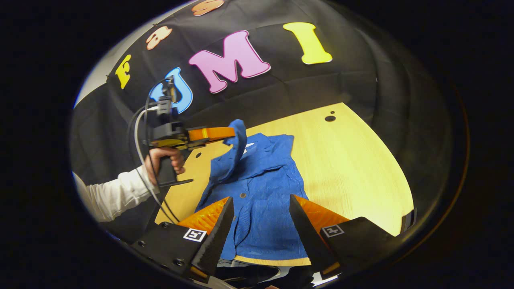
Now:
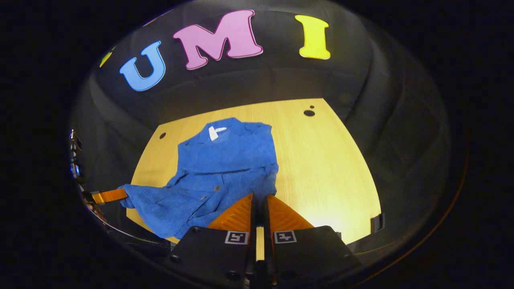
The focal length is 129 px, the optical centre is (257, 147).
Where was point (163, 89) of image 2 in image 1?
[194, 113]
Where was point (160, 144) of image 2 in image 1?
[195, 162]
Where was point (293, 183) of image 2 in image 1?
[316, 187]
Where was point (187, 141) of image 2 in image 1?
[220, 157]
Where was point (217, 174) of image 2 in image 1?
[242, 182]
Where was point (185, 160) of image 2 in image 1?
[216, 173]
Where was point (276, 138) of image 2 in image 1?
[299, 146]
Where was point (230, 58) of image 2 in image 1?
[245, 78]
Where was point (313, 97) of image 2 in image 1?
[333, 103]
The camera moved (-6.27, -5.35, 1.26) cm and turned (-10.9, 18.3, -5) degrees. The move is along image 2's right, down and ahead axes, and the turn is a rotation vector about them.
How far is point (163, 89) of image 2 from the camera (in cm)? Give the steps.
In image 1: (194, 113)
Lens distortion: too large to triangulate
Estimated depth ≈ 49.4 cm
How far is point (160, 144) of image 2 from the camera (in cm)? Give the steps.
In image 1: (195, 162)
Lens distortion: too large to triangulate
Estimated depth ≈ 60.7 cm
